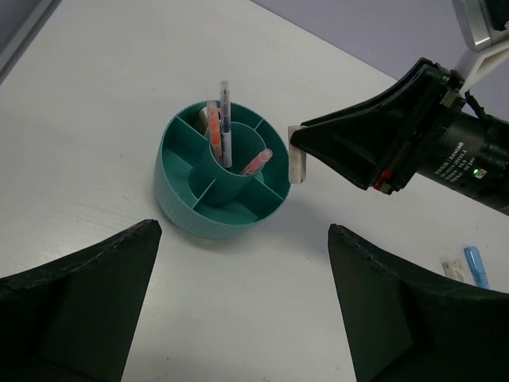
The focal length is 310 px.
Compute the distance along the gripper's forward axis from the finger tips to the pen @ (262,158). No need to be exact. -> About 13 cm, forward only.
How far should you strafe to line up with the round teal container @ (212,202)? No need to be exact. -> 4 cm to the left.
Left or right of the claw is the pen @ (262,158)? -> Confirmed: right.
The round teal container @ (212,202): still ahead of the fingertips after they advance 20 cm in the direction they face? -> no
